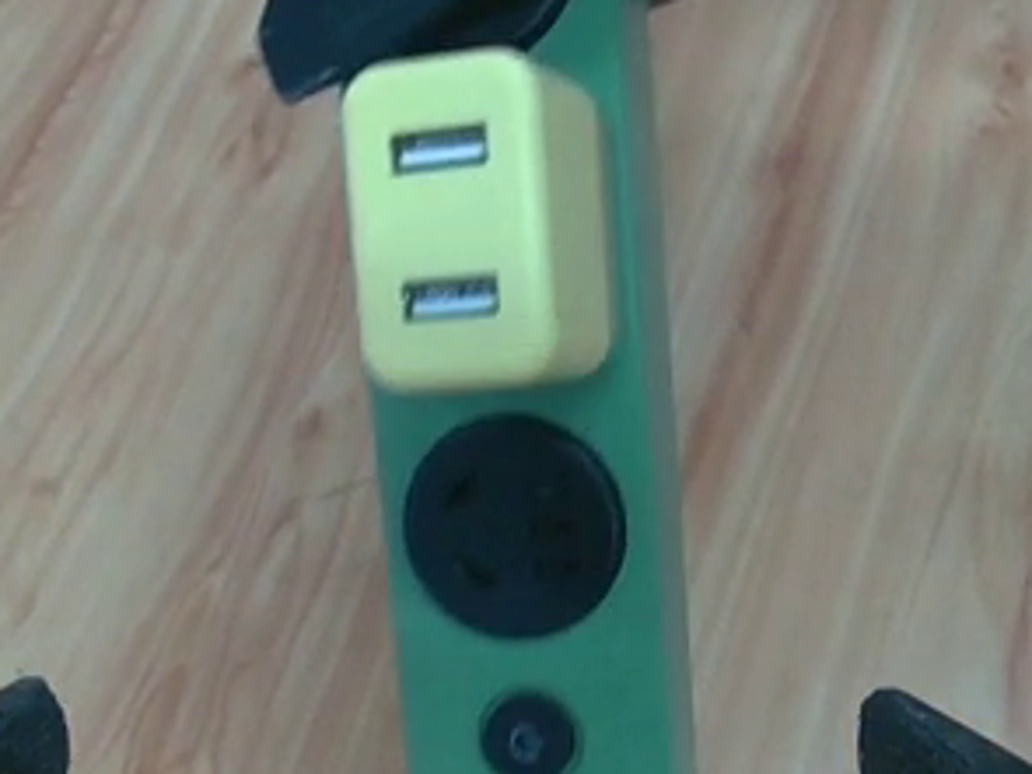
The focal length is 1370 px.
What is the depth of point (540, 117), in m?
0.165
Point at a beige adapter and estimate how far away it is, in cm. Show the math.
Pixel: (470, 148)
Edges: (464, 54), (492, 386)
Apparent span = sqrt((492 - 464)^2 + (386 - 54)^2) = 333 px
Physical span: about 4.0 cm
Distance from the camera = focal length * physical span / apparent span = 1370 * 4.0 / 333 = 16.5 cm
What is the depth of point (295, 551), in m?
0.385
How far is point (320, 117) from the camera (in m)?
0.442
